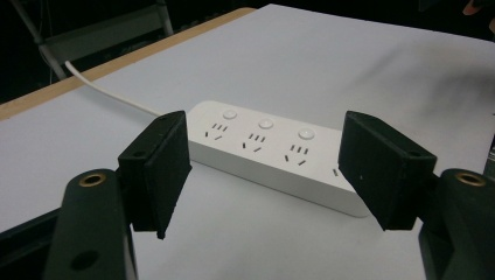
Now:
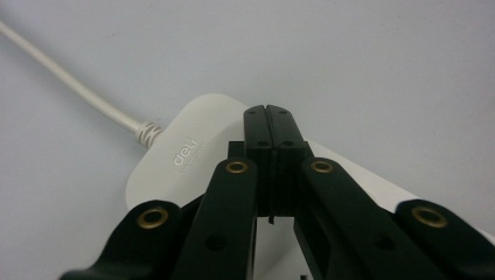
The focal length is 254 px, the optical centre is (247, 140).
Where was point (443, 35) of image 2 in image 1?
[315, 82]
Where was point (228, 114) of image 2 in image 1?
[212, 108]
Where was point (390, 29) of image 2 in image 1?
[291, 82]
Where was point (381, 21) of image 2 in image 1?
[286, 80]
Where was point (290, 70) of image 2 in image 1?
[242, 101]
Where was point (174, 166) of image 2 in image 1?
[190, 124]
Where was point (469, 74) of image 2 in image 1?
[327, 94]
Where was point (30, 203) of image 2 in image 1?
hidden
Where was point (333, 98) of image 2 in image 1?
[263, 109]
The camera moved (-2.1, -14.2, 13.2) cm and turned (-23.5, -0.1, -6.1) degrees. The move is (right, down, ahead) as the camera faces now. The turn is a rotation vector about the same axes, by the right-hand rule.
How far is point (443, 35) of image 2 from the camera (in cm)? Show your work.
Same point in image 1: (315, 82)
Lens distortion: small
Corrected for the turn = (315, 82) rotated by (23.5, 0.1, 6.1) degrees = (343, -37)
Shift in x = 343 − 443 = -100 px
Pixels from centre = 343 − 247 = 96 px
Depth = (focal length × move right − pixels from centre × move ahead) ÷ shift = (254 × (-2.1) − 96 × 13.2) ÷ (-100) = (-533.4 − 1267.2) ÷ (-100) = -1800.6 ÷ (-100) = 18.0 cm
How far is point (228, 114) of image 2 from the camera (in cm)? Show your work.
Same point in image 1: (212, 108)
Lens distortion: small
Corrected for the turn = (212, 108) rotated by (23.5, 0.1, 6.1) degrees = (217, -15)
Shift in y = -15 − 114 = -129 px
Pixels from centre = -15 − 140 = -155 px
Depth = (focal length × move down − pixels from centre × move ahead) ÷ shift = (254 × (-14.2) − (-155) × 13.2) ÷ (-129) = (-3606.8 − (-2046)) ÷ (-129) = -1560.8 ÷ (-129) = 12.1 cm
